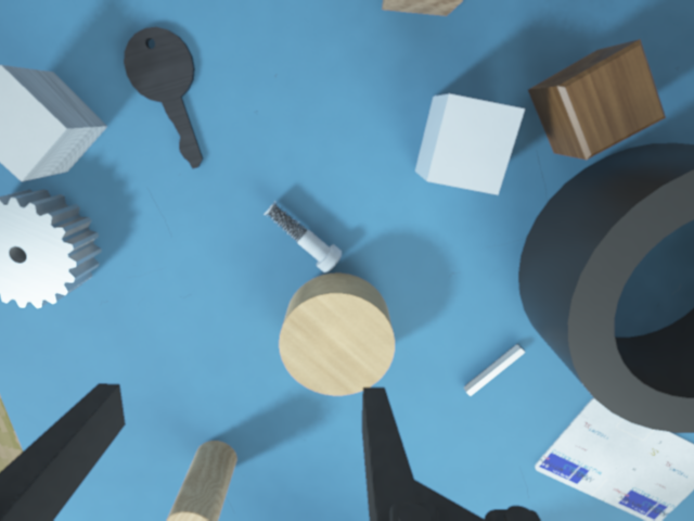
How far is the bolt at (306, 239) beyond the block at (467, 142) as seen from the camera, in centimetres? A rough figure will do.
~3 centimeters.
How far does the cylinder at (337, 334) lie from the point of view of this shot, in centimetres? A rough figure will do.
~19 centimeters.
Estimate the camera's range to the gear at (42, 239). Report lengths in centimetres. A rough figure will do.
~18 centimeters.
